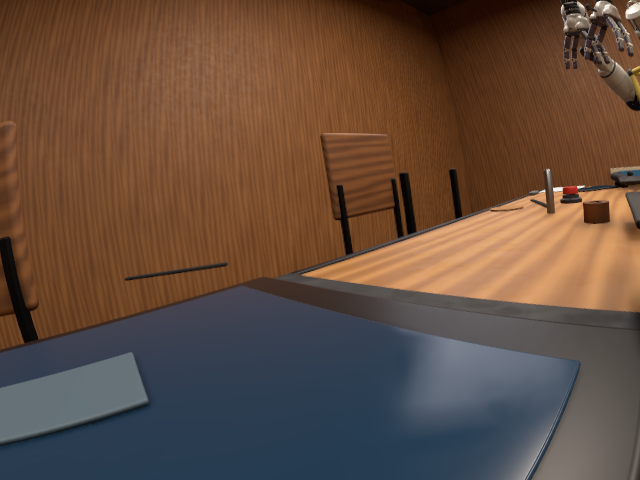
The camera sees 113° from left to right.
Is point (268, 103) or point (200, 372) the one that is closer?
point (200, 372)

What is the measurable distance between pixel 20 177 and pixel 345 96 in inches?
128.74

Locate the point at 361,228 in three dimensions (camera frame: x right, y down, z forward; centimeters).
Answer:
(45.8, -12.7, 355.1)

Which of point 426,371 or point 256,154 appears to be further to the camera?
point 256,154

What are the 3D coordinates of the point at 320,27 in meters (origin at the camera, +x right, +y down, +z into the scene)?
(0.006, -2.473, 3.210)

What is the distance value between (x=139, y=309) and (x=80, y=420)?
2474mm

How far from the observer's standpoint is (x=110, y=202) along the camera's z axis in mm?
2022

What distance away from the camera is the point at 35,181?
1.649 metres

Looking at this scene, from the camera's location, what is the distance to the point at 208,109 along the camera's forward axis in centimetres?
247.8

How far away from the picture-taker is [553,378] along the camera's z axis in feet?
0.249

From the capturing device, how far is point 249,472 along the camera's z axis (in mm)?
66

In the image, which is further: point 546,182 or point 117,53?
point 117,53

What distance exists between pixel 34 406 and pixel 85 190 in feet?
8.005

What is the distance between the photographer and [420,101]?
4.349 m

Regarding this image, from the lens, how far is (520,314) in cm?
16.5

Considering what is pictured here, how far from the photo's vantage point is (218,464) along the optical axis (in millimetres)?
70

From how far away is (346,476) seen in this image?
62 mm

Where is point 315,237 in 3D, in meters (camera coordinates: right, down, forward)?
(-0.044, -0.024, 3.166)

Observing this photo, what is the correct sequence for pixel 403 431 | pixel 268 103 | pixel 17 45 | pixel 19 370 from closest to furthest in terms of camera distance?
pixel 403 431
pixel 19 370
pixel 17 45
pixel 268 103

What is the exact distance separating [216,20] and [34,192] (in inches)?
85.83

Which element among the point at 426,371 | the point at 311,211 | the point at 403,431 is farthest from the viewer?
the point at 311,211

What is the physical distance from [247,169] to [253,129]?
1.248 ft

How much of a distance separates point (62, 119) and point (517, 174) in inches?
223.83
